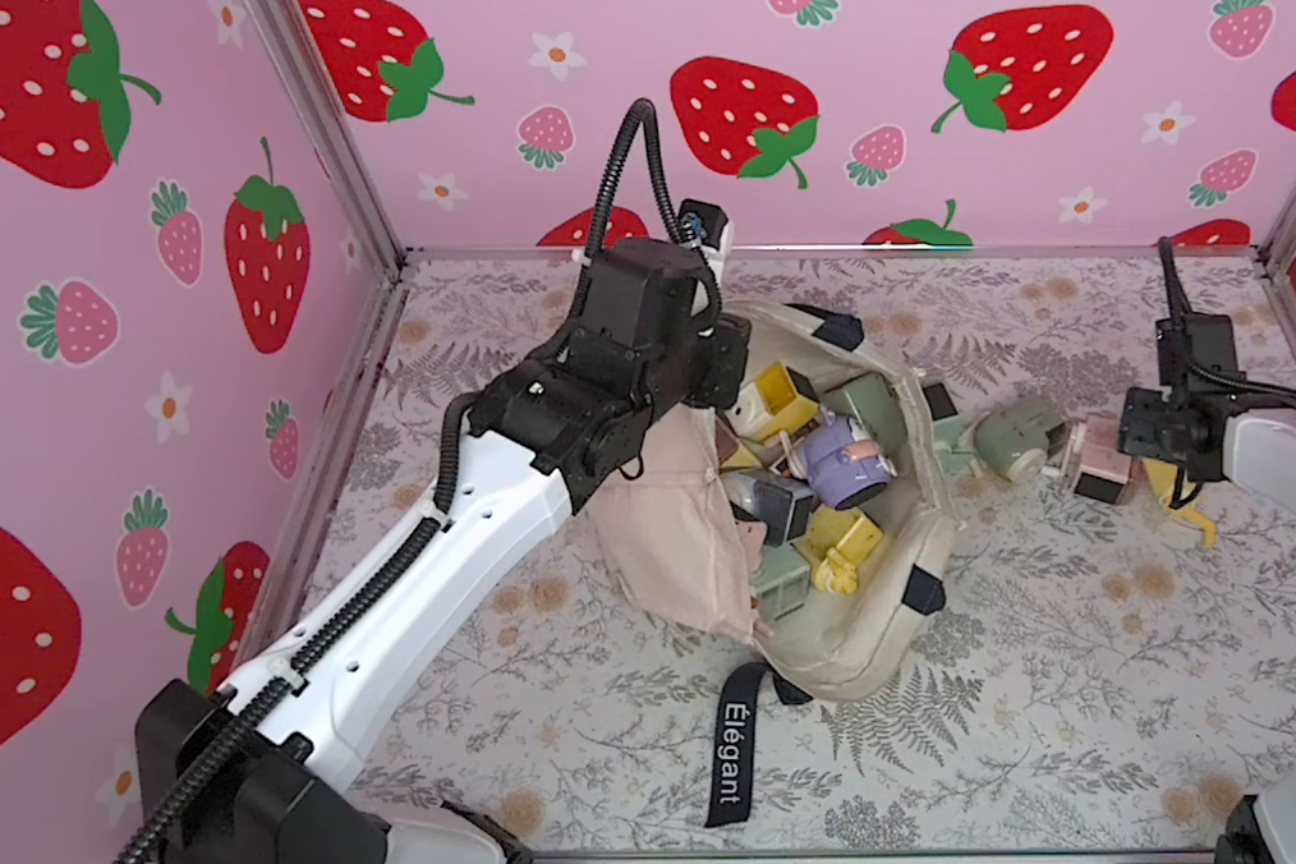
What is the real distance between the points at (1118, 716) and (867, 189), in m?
0.666
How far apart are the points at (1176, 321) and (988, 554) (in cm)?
32.2
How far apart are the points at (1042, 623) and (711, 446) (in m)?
0.395
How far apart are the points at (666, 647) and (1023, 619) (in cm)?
35.1
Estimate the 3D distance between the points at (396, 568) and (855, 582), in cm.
52.4
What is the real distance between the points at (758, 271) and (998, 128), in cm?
35.1
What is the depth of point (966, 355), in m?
1.138
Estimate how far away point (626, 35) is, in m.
1.033
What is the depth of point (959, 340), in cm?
115.2
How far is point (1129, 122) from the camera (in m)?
1.124
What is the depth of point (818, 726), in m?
0.857
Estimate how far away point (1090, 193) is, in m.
1.209
